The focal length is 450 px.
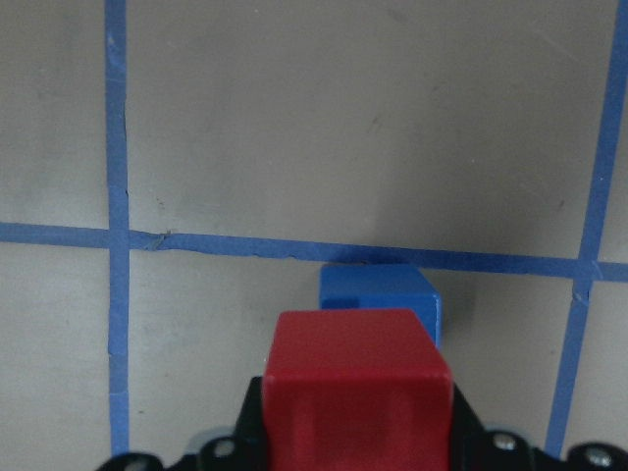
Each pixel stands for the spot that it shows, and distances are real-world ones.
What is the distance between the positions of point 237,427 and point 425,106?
0.543 feet

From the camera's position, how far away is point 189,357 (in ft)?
0.788

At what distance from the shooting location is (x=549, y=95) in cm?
21.7

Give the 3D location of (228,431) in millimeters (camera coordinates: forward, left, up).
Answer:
(247, 50, -108)

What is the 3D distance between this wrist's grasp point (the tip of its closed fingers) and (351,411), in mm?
45

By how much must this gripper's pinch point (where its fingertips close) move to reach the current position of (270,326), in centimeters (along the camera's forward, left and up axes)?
(7.8, 3.7, 1.1)

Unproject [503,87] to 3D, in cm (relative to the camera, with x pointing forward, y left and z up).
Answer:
(21.7, -8.8, 6.9)

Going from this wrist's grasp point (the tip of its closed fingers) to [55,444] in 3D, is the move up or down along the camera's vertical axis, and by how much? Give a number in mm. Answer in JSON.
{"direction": "down", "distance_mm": 57}

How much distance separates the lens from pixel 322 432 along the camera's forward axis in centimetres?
11.8

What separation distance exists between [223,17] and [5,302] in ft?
0.600

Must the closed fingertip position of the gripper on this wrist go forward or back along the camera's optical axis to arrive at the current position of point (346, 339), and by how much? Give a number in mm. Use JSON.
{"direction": "back", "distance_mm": 22}

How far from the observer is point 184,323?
237 millimetres

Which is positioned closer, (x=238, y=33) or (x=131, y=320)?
(x=238, y=33)

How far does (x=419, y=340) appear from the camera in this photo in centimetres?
13.6

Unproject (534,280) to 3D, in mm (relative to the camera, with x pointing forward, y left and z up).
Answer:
(233, -110, -25)

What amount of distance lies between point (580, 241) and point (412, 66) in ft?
0.402

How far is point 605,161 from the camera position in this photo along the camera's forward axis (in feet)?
0.730

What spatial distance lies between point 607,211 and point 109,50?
0.838 ft

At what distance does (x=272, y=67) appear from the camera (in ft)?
0.705

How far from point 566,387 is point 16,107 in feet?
1.035

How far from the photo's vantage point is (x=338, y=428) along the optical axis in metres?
0.118

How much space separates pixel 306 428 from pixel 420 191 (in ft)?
0.458

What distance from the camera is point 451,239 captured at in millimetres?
229

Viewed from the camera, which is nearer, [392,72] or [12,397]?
[392,72]
